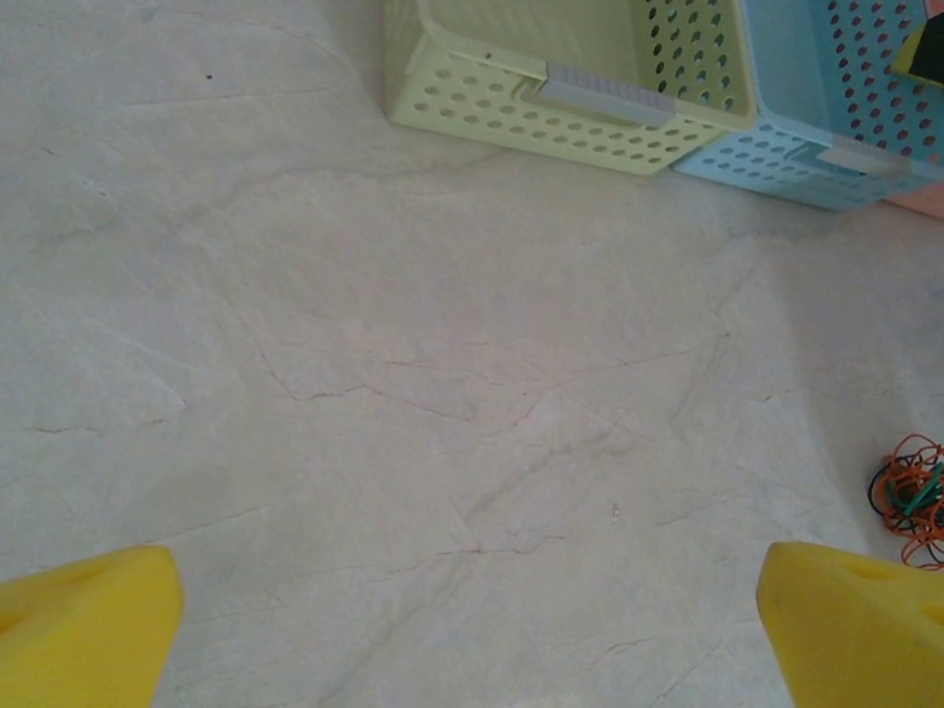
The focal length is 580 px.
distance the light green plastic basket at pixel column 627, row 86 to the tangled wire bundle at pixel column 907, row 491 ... 36.5 cm
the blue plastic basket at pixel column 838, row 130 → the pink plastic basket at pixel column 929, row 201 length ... 10.0 cm
